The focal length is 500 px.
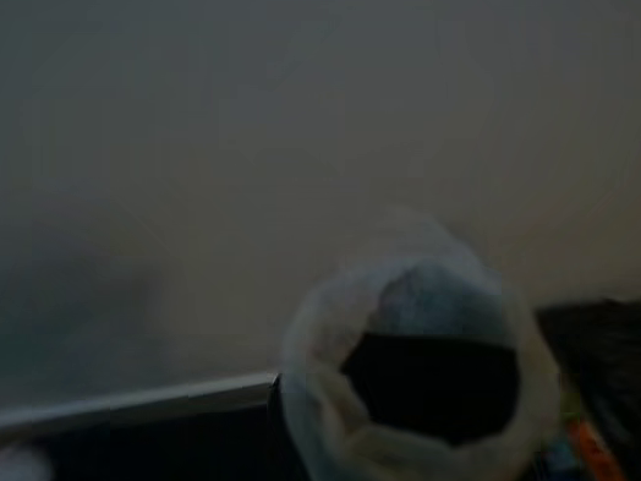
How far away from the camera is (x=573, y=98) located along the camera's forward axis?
386 millimetres

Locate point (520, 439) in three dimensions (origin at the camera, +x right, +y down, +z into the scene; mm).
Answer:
(37, 37, 90)

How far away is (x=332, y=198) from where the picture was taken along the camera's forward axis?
0.435m

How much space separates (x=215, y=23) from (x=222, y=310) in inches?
12.74

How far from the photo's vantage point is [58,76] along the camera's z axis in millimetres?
313

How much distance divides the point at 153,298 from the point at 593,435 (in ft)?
1.836

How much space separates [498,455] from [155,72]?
12.09 inches

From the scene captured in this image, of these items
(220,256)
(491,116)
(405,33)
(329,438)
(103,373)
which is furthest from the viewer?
(103,373)

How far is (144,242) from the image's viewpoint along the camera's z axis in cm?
44.4

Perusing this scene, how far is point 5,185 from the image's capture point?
1.222 feet

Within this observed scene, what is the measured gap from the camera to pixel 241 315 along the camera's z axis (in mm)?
560

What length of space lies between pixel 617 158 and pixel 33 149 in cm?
48.8

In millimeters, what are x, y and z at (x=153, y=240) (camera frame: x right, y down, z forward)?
(-146, 0, 444)

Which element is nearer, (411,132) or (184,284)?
(411,132)

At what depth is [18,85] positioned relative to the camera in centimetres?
31.4

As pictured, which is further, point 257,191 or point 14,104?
point 257,191

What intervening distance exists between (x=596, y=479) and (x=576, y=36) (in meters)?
0.546

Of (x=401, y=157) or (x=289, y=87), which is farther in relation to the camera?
(x=401, y=157)

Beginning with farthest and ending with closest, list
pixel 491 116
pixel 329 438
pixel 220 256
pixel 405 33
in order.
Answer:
pixel 220 256 > pixel 491 116 > pixel 405 33 > pixel 329 438

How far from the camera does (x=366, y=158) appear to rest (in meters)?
0.405

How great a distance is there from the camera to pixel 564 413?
2.147 feet

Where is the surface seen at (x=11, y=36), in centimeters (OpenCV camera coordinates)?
(-17.5, -11.6, 29.0)

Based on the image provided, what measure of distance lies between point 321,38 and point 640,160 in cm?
34.3
